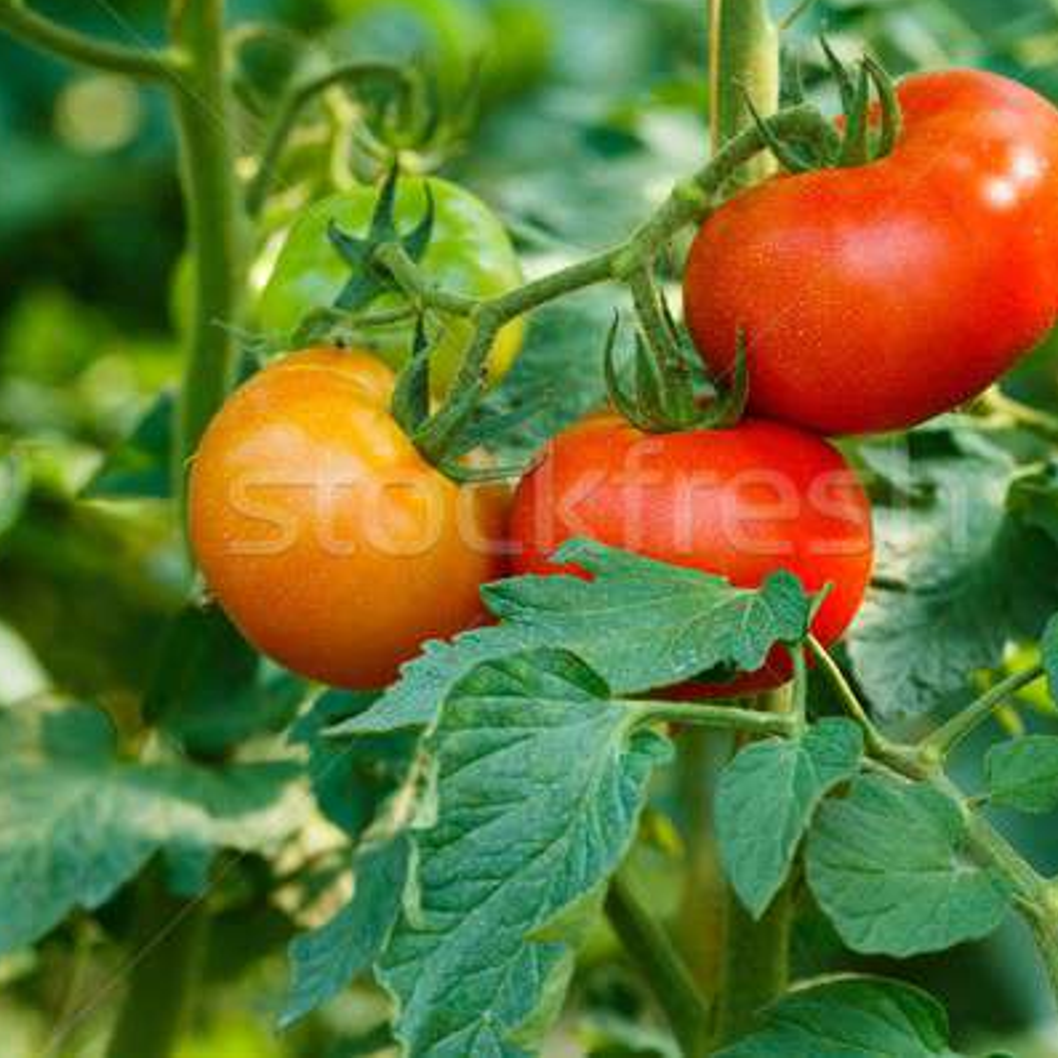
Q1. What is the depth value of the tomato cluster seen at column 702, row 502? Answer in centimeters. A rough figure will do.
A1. 58cm.

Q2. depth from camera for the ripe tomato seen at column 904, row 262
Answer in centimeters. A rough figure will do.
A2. Its depth is about 57cm.

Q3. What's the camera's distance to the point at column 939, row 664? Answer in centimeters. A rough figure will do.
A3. Roughly 63cm.

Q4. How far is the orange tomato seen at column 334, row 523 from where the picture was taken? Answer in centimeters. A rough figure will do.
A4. Looks like 58cm.

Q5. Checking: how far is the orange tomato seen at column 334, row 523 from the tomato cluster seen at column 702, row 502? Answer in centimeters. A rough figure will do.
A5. Roughly 6cm.

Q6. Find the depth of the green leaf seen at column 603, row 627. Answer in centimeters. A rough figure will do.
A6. I'd say 54cm.

